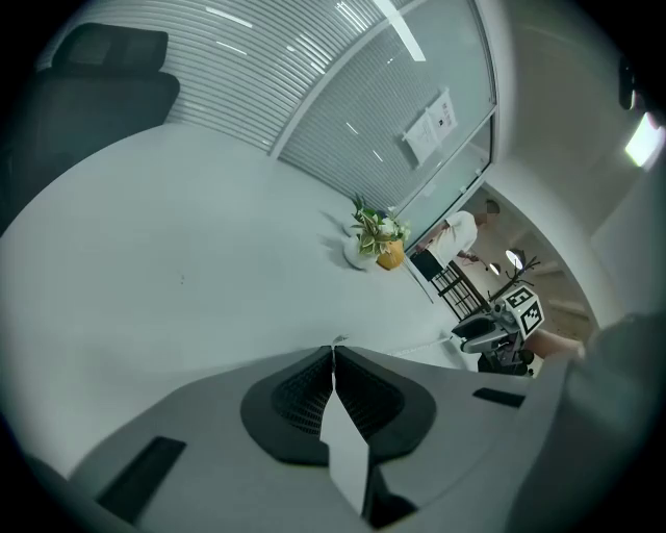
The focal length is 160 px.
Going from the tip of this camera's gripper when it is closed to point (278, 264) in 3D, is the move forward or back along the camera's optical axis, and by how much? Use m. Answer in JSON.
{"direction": "forward", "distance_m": 0.057}

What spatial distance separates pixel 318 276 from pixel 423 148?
1184 millimetres

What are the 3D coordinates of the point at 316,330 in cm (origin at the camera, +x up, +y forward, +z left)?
(-5.7, 13.8, 1.3)

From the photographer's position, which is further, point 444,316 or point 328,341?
point 444,316

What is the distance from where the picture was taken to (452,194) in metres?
1.52

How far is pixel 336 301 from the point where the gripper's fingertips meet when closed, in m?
0.08

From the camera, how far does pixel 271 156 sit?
557 mm

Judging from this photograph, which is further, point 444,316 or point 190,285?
point 444,316

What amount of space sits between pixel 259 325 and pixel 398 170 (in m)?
1.18

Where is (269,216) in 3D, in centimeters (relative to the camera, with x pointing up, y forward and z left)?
(8.0, 22.6, 9.6)

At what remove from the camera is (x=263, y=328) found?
109 mm

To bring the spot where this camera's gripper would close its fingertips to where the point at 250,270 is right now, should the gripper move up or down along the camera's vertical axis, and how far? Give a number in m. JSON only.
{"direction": "up", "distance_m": 0.051}

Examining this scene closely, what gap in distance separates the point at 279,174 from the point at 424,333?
0.56 m

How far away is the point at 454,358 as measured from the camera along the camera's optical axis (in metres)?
0.28

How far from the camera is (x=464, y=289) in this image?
203.0cm

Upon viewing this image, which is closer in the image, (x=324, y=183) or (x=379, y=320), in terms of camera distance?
(x=379, y=320)

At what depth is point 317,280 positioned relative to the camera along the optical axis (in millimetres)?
190

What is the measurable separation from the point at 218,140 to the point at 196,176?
1.183ft

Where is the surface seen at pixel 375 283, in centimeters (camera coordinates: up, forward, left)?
(-2.9, 28.4, -8.1)

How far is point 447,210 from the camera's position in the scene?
1.71m

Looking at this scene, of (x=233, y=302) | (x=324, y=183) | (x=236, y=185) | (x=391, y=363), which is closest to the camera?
(x=391, y=363)

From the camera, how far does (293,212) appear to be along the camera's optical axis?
0.29 meters

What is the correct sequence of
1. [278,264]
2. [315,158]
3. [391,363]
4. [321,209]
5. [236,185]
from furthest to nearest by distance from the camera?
[315,158] > [321,209] > [236,185] > [278,264] > [391,363]

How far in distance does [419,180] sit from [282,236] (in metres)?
1.32

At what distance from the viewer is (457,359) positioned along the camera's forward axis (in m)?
0.29

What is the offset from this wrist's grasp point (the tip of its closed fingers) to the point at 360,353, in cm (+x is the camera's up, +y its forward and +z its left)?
(-0.1, -1.8, -1.1)

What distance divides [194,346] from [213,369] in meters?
0.02
